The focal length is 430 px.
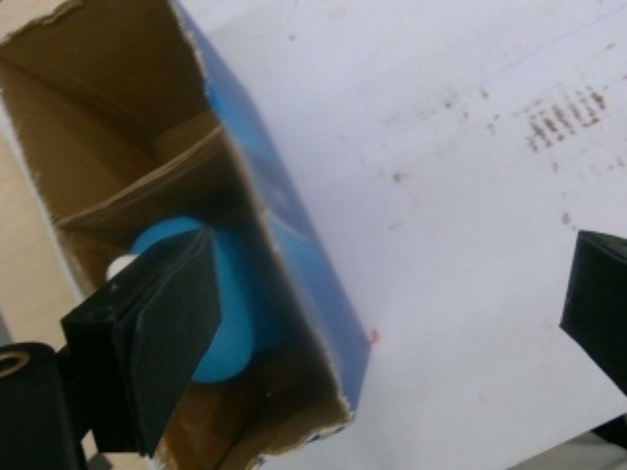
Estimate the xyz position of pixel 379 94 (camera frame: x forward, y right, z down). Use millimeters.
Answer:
(362, 57, -120)

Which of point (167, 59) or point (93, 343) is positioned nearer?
point (93, 343)

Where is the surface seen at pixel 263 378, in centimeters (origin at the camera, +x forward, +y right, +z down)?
(35.8, -4.1, 12.0)

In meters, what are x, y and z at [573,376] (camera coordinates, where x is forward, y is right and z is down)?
(0.329, 0.213, 0.117)

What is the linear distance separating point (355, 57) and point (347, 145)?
0.078 meters

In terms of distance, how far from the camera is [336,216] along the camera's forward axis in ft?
1.192

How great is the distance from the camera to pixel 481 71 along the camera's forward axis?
34.9 cm

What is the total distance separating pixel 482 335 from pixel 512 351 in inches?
1.06

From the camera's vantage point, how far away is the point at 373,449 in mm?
351

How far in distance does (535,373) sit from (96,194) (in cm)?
34.7

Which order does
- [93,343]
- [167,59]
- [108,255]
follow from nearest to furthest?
[93,343] < [108,255] < [167,59]

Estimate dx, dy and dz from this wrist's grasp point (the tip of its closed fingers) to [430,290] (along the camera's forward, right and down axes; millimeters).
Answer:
(237, 78, 39)

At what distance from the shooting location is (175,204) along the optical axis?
0.848ft

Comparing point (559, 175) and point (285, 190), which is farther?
point (559, 175)

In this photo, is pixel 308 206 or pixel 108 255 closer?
pixel 108 255

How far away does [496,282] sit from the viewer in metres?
0.341

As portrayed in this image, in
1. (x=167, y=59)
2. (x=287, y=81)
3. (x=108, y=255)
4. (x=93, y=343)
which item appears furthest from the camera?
(x=287, y=81)

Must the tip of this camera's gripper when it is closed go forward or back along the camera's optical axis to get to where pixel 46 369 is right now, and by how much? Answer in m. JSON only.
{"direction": "back", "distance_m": 0.049}

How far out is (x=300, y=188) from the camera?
1.210ft

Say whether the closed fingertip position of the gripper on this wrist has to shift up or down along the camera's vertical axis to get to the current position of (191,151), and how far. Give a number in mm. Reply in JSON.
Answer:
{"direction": "up", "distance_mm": 47}

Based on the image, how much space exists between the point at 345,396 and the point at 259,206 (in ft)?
0.318

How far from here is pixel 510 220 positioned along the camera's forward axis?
0.341 metres

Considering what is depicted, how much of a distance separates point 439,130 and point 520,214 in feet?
0.320

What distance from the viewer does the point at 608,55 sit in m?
0.334

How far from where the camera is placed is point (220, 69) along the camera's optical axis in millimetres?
272

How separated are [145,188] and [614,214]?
0.348 metres

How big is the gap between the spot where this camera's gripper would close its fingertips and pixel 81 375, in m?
0.072
